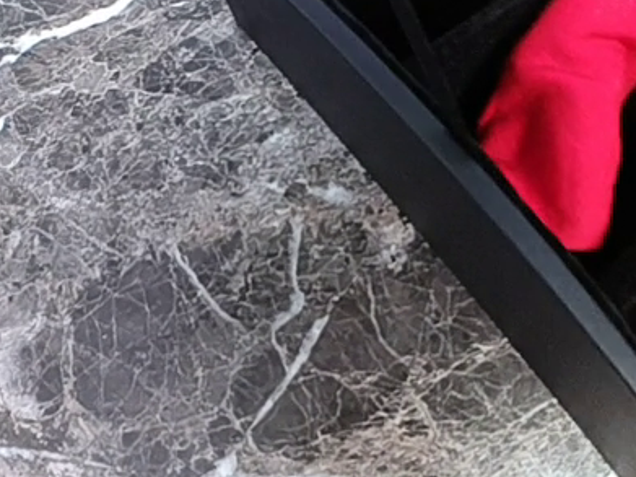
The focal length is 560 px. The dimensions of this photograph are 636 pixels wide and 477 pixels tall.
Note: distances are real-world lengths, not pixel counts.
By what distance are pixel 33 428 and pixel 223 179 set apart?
11.9cm

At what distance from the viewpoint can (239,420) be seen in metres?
0.176

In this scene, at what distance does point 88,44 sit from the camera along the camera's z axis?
21.3cm

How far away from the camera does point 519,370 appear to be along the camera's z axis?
0.548ft

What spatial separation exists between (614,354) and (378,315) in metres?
0.090

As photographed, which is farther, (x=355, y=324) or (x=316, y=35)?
(x=355, y=324)

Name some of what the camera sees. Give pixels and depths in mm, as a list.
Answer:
- bare marble table (80, 243): 196 mm
- black divided box (324, 49): 128 mm

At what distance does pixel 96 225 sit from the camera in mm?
196

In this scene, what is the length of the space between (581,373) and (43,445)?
182 mm

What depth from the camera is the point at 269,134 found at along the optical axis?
194 mm

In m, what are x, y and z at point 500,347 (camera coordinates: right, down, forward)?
(0.058, 0.035, 0.169)

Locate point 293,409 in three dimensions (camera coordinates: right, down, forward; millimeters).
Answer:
(-8, 55, 174)

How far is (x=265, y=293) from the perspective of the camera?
18.3cm

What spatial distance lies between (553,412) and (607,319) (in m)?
0.081

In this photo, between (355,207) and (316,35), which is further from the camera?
(355,207)

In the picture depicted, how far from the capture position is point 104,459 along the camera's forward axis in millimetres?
179

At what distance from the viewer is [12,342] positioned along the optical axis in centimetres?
19.2

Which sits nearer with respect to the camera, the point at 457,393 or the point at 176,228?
the point at 457,393
